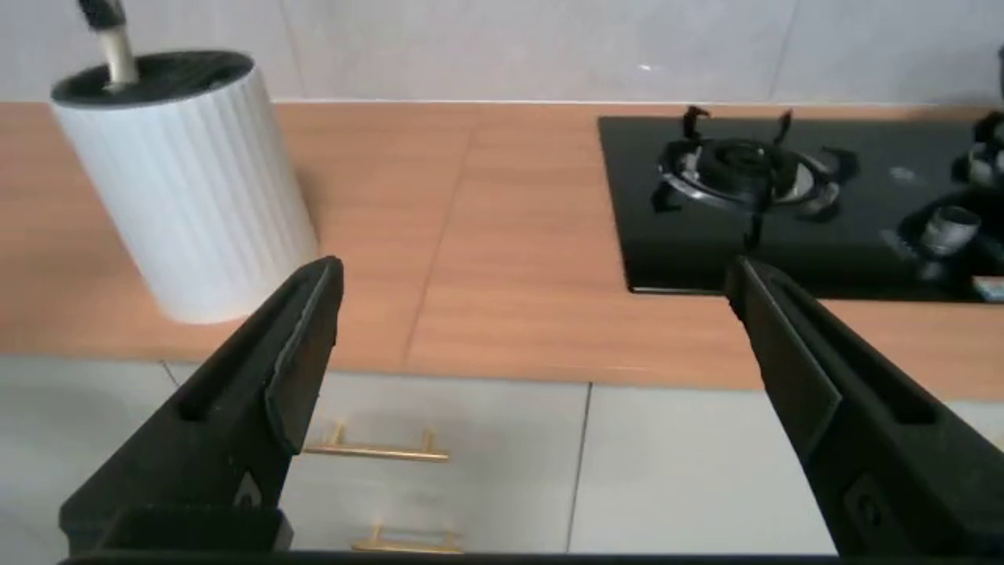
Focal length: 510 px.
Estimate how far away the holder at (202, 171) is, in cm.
38.5
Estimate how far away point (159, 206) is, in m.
0.37
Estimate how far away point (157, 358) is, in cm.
42.4
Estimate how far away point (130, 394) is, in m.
0.47
